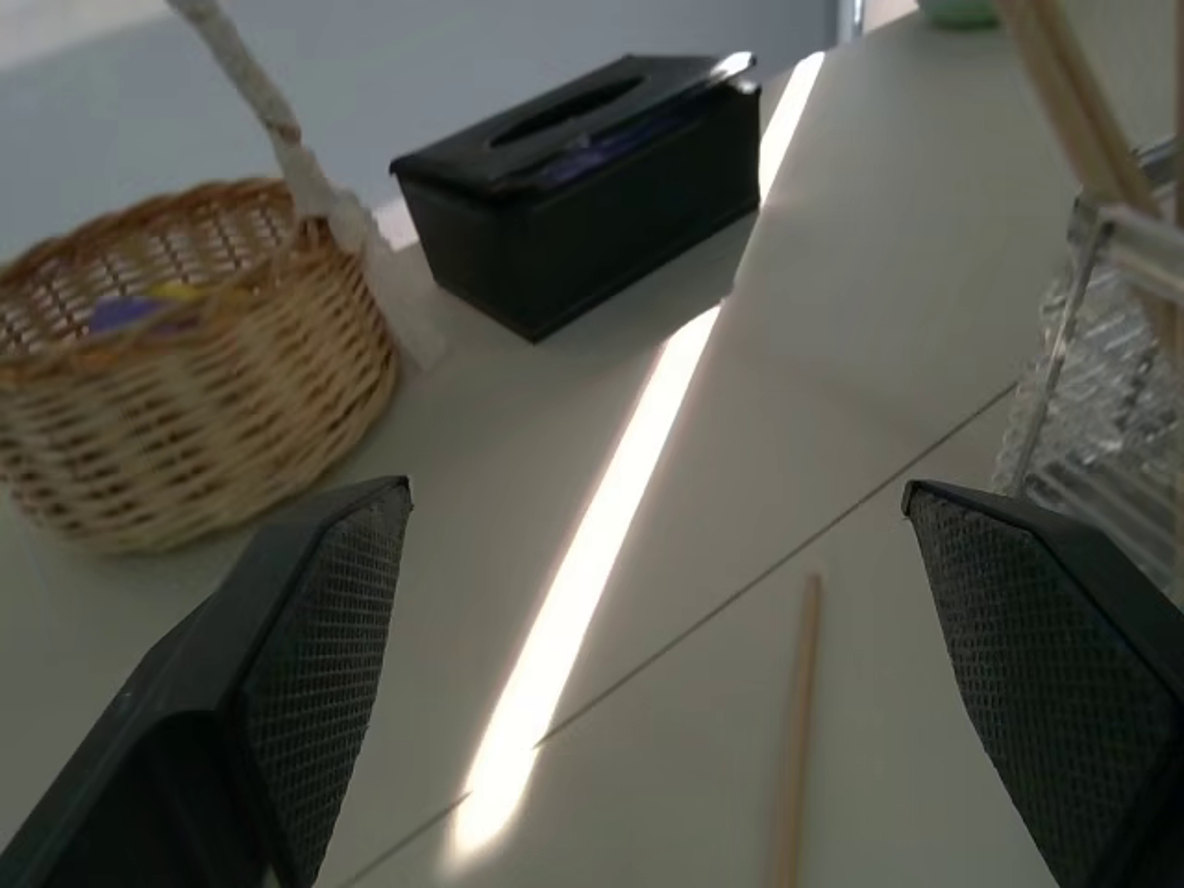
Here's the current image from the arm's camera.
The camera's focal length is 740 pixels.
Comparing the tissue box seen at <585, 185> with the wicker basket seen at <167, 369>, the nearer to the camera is the wicker basket.
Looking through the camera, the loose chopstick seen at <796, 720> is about 23.7 centimeters away.
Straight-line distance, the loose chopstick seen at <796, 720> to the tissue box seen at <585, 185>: 29.5 centimeters.
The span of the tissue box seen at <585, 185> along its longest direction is 23.0 centimeters.
